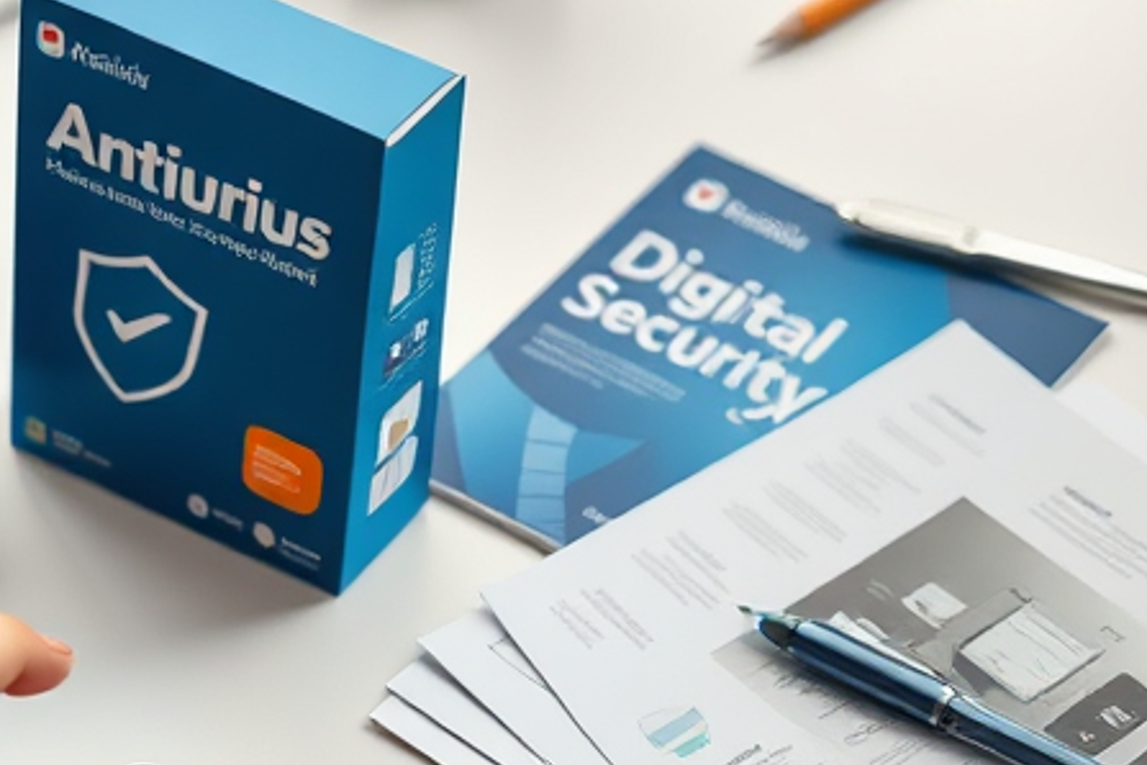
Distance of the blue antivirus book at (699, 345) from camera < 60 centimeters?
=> No
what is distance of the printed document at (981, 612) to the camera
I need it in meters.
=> It's 0.92 meters away.
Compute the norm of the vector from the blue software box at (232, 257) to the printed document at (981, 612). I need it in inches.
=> Around 8 inches, point to point.
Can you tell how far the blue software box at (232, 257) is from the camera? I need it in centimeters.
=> Depth: 90 centimeters.
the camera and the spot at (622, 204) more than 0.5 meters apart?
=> Yes
